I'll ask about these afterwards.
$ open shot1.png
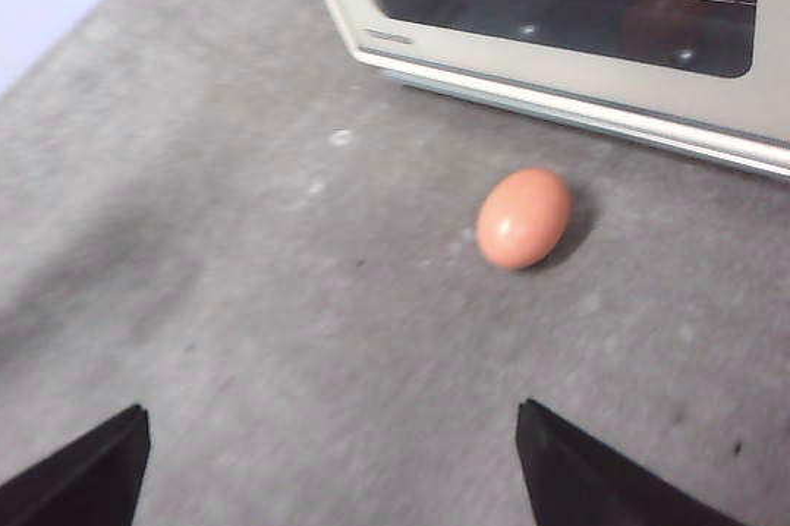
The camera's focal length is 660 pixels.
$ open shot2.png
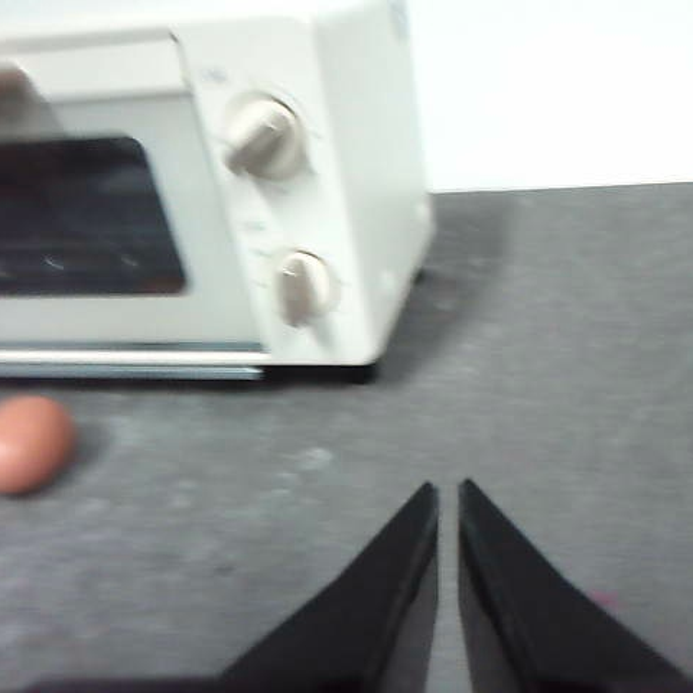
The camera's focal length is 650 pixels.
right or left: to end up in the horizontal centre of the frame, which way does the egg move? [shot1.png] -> Left.
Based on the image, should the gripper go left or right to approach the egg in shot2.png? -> Left.
